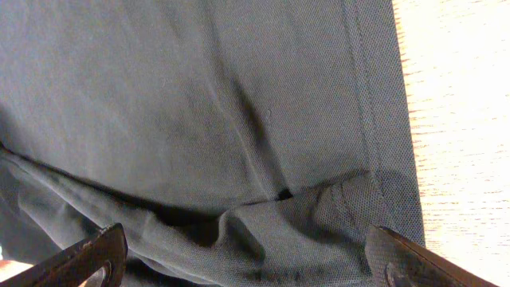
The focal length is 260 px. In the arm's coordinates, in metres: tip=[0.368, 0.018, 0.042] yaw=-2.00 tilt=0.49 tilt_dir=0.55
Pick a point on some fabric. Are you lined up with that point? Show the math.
Fabric: pixel (204, 120)
Where the gripper would land: (292, 191)
Error right in the picture ≈ -0.058 m
Error up in the picture ≈ 0.037 m
Picture right, in the arm's axes = (cos(yaw), sin(yaw)) = (cos(-2.00), sin(-2.00)) = (-0.416, -0.909)
Picture up, in the arm's axes = (-sin(yaw), cos(yaw)) = (0.909, -0.416)
Move = error right × picture right + error up × picture up = -0.058 × (-0.416, -0.909) + 0.037 × (0.909, -0.416) = (0.058, 0.037) m
Goal = tip + move = (0.368, 0.018) + (0.058, 0.037) = (0.426, 0.055) m
Distance to move = √(0.058² + 0.037²) = 0.069 m
Lined up (within 0.02 m)? 0.069 ≥ 0.02, so no
